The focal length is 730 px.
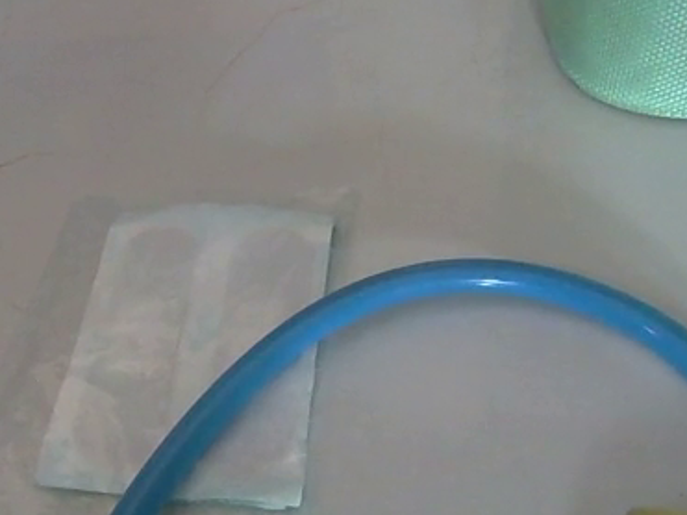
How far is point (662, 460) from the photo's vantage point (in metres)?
0.160

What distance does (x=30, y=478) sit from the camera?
0.549 feet

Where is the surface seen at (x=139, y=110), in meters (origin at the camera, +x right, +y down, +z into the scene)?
(-0.073, -0.053, 0.254)

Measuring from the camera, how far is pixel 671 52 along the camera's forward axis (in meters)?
0.210

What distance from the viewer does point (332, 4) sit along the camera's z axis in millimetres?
281

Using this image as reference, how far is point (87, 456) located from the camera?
169 mm

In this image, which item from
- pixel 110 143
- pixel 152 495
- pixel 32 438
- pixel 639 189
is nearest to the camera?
pixel 152 495

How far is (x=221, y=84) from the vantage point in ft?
0.846

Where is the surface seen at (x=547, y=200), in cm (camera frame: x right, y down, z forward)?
(5.5, -1.5, 20.9)

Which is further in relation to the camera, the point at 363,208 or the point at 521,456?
the point at 363,208

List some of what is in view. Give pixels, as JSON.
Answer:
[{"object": "clear plastic packet", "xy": [184, 393]}]

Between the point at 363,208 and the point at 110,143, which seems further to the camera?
the point at 110,143

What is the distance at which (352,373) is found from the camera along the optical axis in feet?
0.583

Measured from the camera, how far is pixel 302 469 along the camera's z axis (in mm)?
163

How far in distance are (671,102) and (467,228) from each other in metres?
0.070

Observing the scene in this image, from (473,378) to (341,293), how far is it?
3.7cm

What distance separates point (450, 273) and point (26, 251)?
0.423 ft
